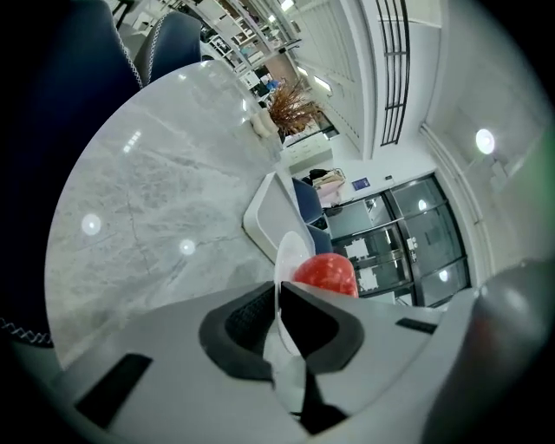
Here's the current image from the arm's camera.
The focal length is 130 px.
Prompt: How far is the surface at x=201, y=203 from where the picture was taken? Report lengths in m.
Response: 0.172

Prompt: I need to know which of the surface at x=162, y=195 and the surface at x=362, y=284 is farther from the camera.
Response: surface at x=362, y=284

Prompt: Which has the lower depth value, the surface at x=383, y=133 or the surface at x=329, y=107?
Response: surface at x=383, y=133

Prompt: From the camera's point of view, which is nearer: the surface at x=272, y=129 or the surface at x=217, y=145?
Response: surface at x=217, y=145

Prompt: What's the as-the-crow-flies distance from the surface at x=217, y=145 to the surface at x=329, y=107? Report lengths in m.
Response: 6.332

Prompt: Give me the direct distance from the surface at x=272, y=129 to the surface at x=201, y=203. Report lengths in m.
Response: 0.440

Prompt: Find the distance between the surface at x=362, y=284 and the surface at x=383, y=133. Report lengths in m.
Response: 4.052

